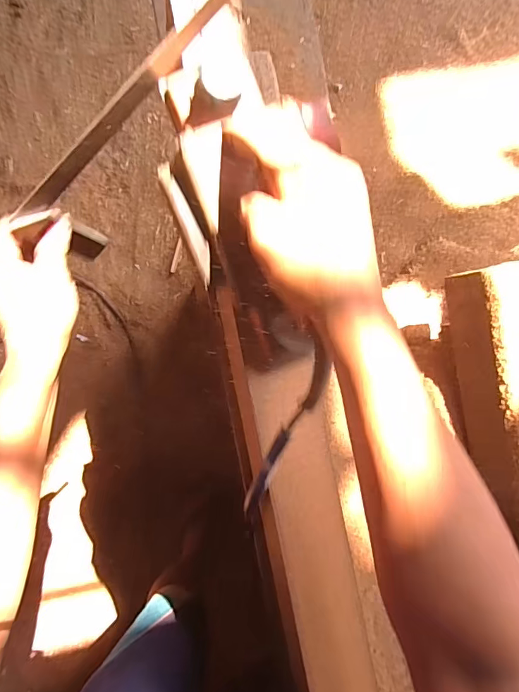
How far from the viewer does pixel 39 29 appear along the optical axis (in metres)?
1.128

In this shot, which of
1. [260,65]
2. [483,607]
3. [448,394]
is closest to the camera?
[483,607]

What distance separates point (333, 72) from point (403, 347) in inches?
47.57

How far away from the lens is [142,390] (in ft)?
3.903

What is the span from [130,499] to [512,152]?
138.6 centimetres

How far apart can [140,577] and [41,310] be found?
1.048 m

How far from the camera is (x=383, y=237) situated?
3.567 feet

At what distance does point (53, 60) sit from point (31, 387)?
1.131m

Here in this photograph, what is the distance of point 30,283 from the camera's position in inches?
15.51

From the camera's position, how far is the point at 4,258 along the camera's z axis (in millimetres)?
389

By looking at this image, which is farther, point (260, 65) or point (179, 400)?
point (179, 400)

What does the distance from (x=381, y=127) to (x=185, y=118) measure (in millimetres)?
997

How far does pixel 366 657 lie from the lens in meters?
0.456

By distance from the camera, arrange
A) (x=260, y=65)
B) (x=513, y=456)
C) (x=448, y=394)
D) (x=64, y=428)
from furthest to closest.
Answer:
(x=64, y=428) > (x=448, y=394) > (x=513, y=456) > (x=260, y=65)

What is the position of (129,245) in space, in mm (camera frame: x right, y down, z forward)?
(-344, -266, 1160)

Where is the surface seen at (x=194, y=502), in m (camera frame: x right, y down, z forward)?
(-0.180, 0.432, 1.207)

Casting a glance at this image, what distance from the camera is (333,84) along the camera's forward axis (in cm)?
120.3

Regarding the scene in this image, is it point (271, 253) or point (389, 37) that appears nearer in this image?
point (271, 253)

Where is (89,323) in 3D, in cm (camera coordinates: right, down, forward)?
(-44.5, -6.0, 114.4)

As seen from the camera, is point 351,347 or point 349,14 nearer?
point 351,347

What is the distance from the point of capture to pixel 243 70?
37.5cm

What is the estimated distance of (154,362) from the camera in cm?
118.6

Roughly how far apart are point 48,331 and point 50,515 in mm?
991
